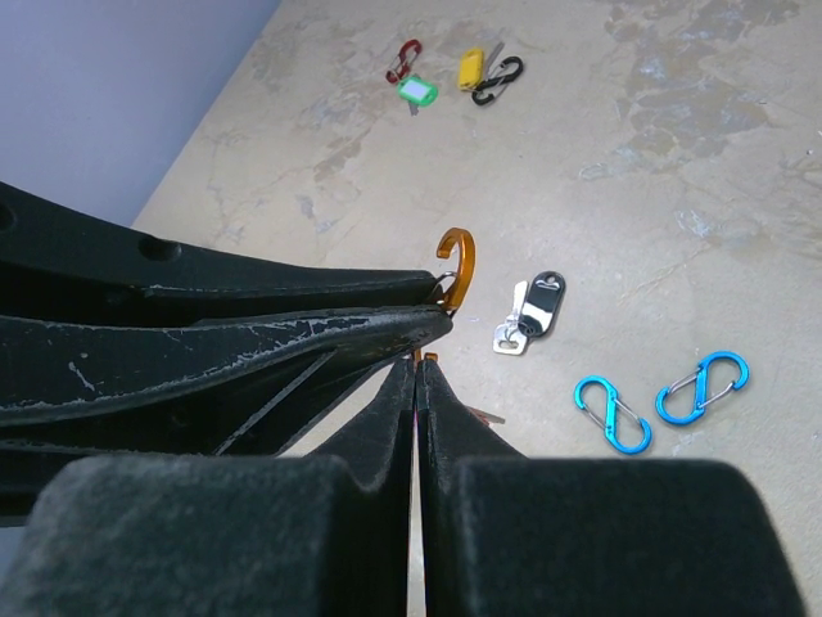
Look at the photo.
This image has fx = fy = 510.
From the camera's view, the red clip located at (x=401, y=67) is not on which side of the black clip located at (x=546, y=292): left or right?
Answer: Right
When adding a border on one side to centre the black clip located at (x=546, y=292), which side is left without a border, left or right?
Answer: Left
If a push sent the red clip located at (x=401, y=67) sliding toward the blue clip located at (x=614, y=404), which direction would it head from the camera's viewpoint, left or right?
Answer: Right
